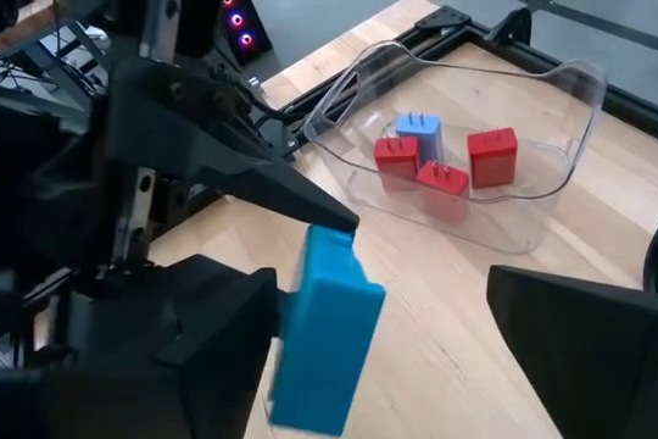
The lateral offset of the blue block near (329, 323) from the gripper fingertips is 15 millimeters to the left.
